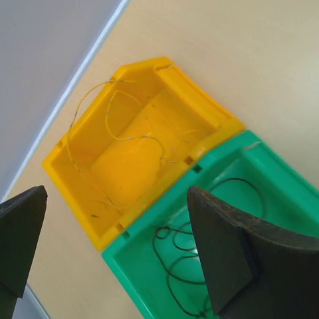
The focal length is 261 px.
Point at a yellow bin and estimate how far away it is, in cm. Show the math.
Location: (75, 199)
Edges: (65, 198), (197, 85)
Apparent span = sqrt((197 - 65)^2 + (198 - 85)^2) = 174 px
Physical span: about 17.8 cm
Depth = focal length * physical span / apparent span = 261 * 17.8 / 174 = 26.7 cm
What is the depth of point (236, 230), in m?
0.086
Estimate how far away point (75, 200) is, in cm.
26.8
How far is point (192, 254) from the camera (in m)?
0.281
